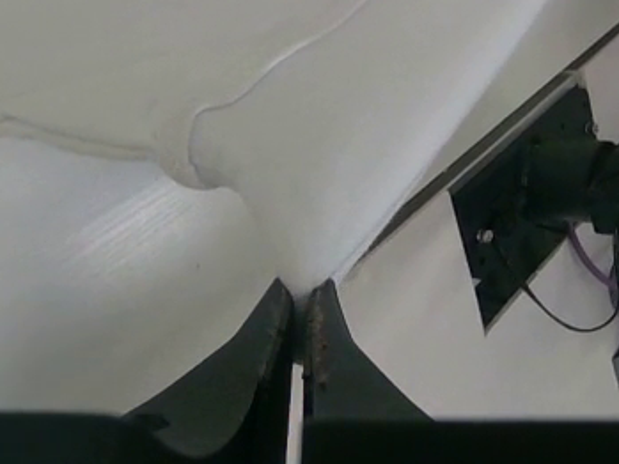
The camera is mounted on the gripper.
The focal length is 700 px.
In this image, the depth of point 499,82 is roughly 20.4 inches.
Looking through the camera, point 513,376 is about 22.6 inches away.
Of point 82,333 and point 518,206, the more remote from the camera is point 518,206.
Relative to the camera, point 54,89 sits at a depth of 11.8 inches.
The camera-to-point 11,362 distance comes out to 12.1 inches.
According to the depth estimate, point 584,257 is 24.8 inches from the camera.
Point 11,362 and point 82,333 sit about 1.3 inches from each other.
